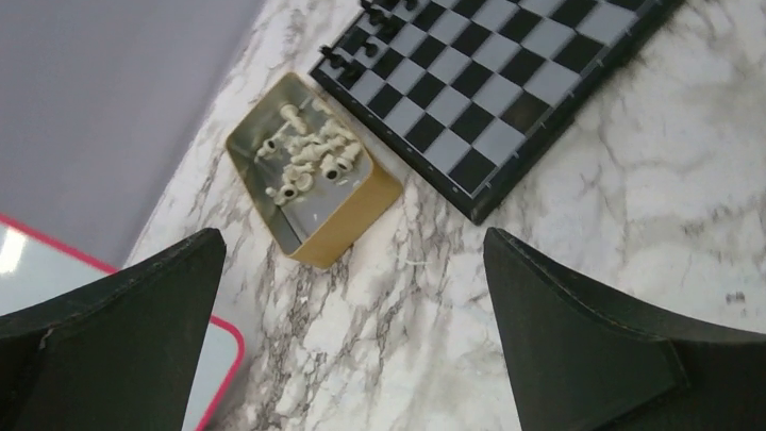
1. lateral delta fingertips to the board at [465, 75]
Options: 9.2 cm to the right | 9.2 cm to the left
9.2 cm to the right
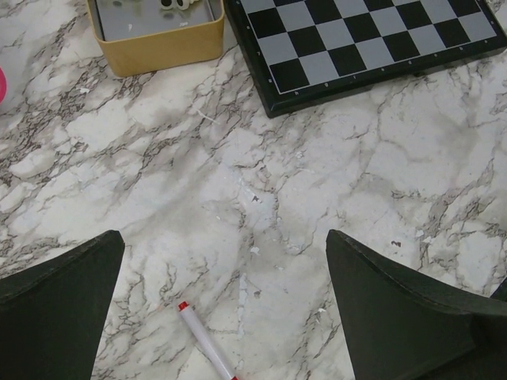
2. lateral delta fingertips to the red-and-white pen
1.7 cm to the left.
